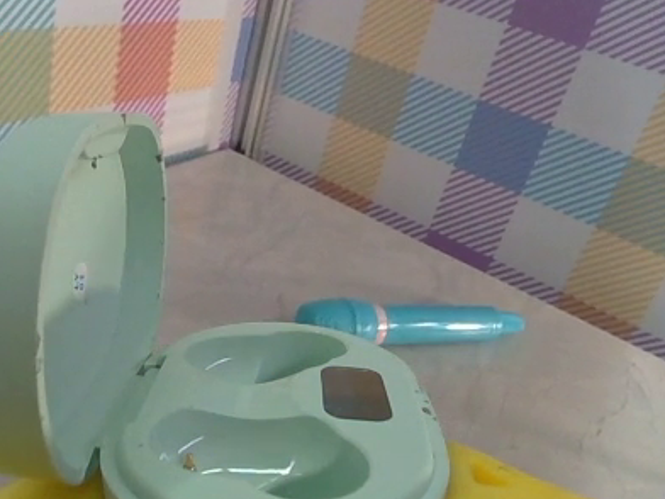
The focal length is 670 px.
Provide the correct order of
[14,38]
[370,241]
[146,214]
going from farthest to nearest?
[370,241], [14,38], [146,214]

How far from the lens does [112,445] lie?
0.073 m

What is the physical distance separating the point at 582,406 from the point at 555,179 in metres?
0.288

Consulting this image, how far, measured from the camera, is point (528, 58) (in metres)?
0.759

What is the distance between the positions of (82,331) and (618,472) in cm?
53.8

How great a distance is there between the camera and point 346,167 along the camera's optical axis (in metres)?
0.911

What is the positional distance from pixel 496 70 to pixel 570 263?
241mm

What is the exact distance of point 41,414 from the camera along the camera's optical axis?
0.191 feet

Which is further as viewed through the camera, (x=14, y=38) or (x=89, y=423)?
(x=14, y=38)

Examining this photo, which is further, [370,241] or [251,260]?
[370,241]

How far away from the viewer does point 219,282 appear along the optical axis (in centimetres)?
60.7

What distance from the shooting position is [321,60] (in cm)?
88.2

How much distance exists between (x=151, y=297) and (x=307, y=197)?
727 millimetres

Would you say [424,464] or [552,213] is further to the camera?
[552,213]

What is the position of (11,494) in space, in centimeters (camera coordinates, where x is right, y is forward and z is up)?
(-3.5, 6.9, -2.7)

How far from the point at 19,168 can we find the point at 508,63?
0.775 meters

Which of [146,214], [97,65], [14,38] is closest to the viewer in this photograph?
[146,214]

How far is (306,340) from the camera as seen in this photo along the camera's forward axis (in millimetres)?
100

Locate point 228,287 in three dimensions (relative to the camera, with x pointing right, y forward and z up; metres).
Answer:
(-0.096, 0.606, -0.035)

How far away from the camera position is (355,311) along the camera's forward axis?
0.546m

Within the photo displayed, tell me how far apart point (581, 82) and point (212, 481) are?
75.9cm

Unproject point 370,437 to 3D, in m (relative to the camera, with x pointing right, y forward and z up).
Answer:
(0.004, 0.077, -0.021)

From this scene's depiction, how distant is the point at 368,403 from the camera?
0.276 feet
